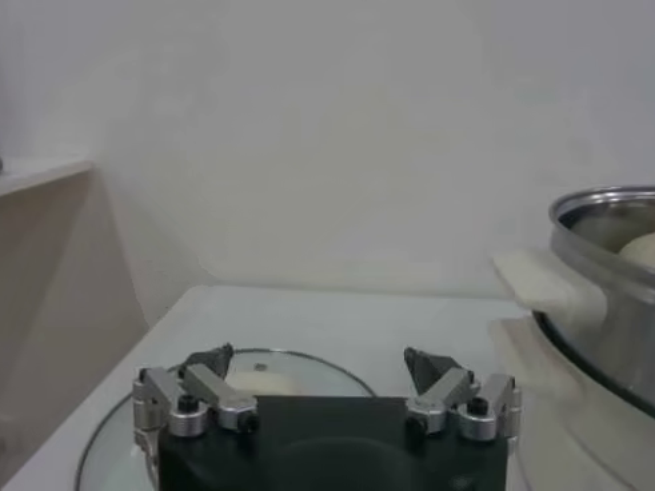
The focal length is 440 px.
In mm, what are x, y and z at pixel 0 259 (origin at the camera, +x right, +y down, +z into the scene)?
(-598, 25, 764)

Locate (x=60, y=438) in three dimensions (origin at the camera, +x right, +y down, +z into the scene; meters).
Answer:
(-0.252, 0.182, 0.396)

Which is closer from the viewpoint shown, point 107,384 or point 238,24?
point 107,384

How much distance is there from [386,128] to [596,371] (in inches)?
17.15

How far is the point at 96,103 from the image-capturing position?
651mm

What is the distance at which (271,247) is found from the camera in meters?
0.690

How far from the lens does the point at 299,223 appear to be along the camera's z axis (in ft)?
2.207

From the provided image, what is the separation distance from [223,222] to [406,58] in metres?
0.356

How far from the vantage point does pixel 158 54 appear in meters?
0.618

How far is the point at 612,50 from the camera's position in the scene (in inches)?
21.39

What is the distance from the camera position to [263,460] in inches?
5.02

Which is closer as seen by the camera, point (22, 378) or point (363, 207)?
point (363, 207)

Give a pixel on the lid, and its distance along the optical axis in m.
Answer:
(302, 367), 0.495 m

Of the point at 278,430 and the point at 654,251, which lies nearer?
the point at 278,430

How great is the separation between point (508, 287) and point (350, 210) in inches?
15.80

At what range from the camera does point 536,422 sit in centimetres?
33.0

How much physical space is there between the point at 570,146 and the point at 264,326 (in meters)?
0.469

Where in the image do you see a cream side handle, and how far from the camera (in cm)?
(550, 283), 25.9 cm

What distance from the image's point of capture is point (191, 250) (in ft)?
2.329
